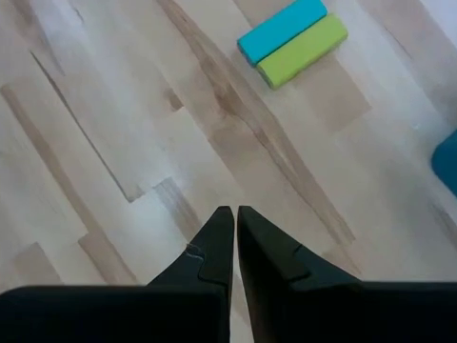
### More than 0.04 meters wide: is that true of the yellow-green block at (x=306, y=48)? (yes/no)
no

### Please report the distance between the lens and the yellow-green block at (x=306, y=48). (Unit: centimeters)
25.4 centimeters

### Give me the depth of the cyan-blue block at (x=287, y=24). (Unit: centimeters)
25.6 centimeters

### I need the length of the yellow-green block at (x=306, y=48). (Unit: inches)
3.1 inches

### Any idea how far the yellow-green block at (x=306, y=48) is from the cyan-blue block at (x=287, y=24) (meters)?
0.026 meters

